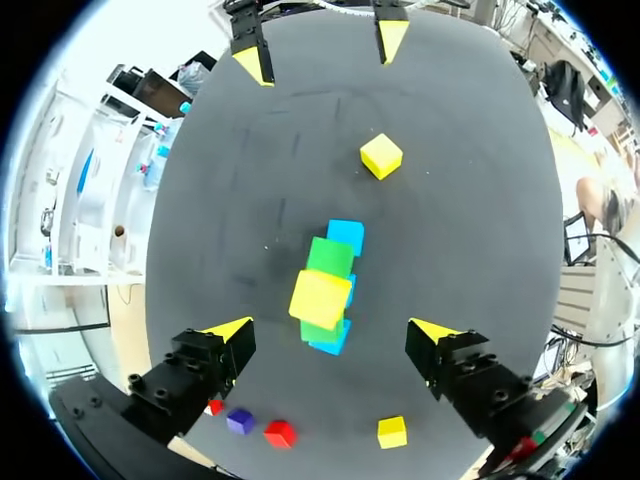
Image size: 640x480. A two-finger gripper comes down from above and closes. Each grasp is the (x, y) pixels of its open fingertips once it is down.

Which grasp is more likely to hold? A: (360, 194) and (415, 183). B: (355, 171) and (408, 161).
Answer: B

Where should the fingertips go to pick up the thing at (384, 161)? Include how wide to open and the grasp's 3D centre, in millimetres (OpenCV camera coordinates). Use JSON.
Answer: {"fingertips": [[340, 157], [421, 167]], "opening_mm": 88, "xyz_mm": [54, -87, 206]}

